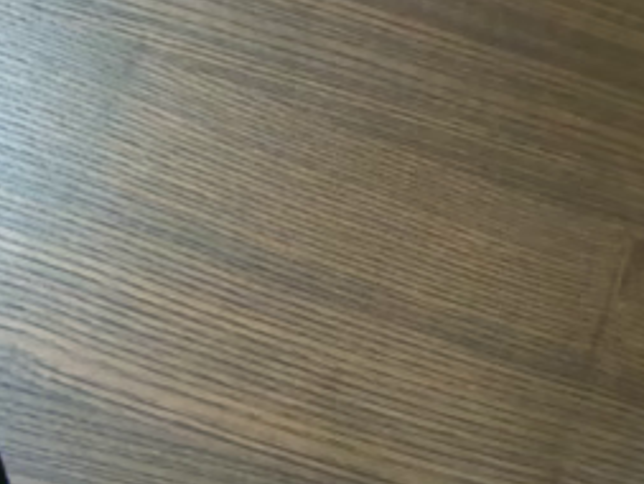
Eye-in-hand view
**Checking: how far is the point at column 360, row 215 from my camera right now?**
Estimated at 25.2cm.

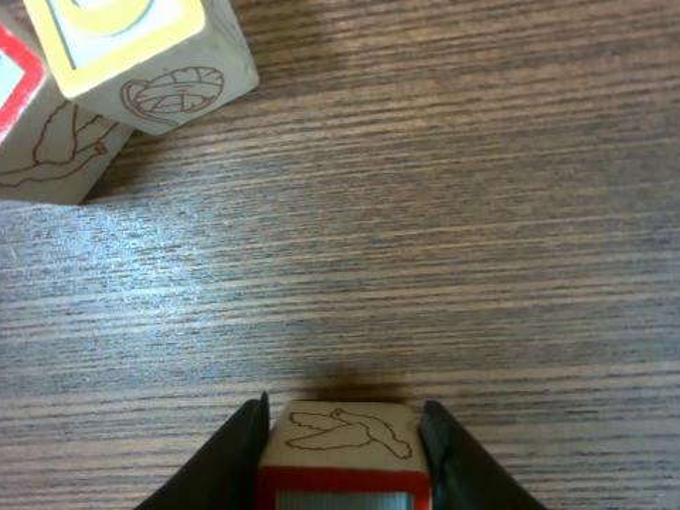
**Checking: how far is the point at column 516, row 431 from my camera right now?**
Estimated at 10.2cm.

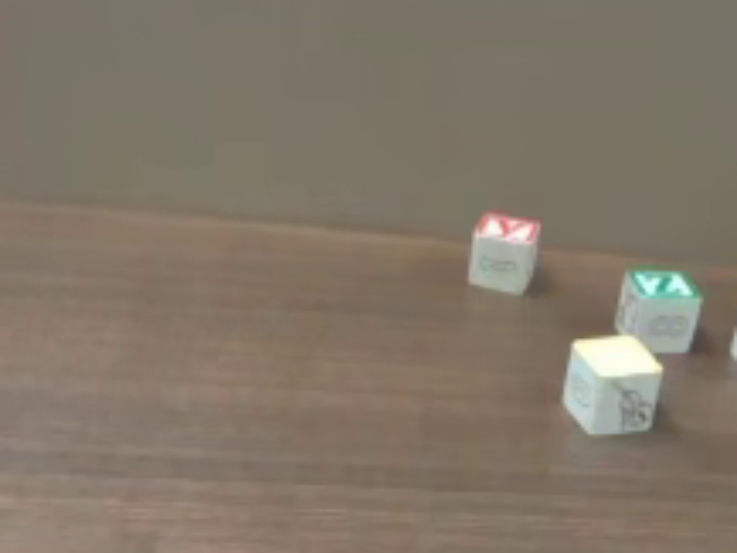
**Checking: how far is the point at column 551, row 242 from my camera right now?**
Estimated at 62.8cm.

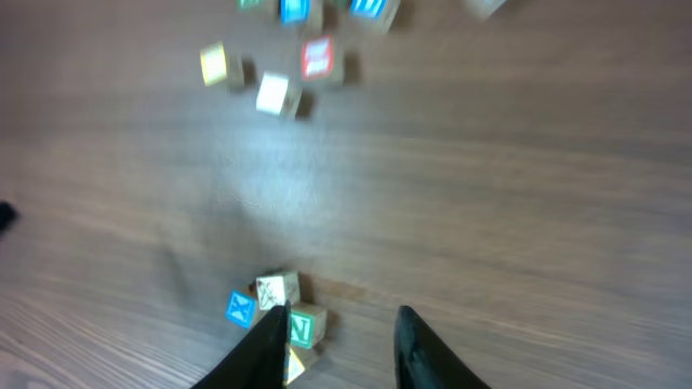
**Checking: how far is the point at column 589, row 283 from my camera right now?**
Estimated at 26.1cm.

